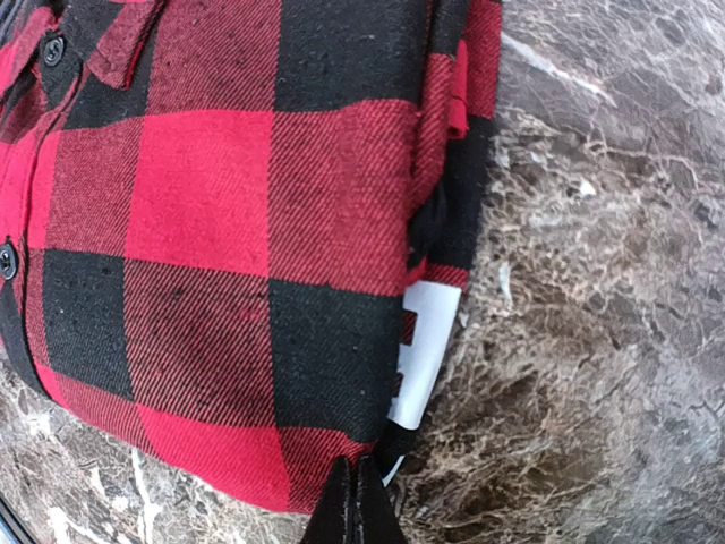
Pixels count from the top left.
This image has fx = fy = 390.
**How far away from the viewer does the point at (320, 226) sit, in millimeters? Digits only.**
77

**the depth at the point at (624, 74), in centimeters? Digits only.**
7.8

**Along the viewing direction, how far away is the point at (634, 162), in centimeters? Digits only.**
7.8

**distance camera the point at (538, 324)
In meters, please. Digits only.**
0.085

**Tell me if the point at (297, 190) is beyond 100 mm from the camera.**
No.

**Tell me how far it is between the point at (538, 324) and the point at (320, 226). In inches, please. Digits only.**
2.2

